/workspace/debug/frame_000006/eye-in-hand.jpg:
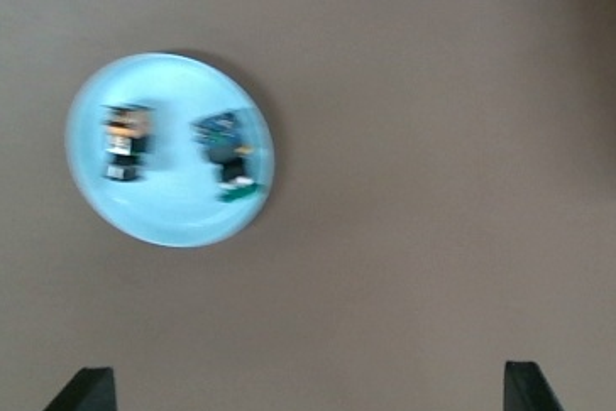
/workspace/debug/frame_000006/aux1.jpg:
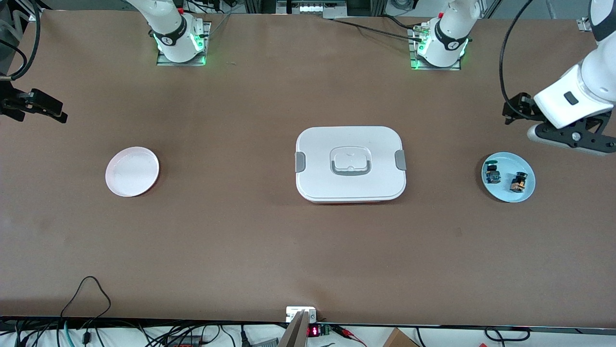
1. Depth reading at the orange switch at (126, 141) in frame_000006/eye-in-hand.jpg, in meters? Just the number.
0.581
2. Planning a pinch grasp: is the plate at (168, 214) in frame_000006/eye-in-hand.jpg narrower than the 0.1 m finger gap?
Nope.
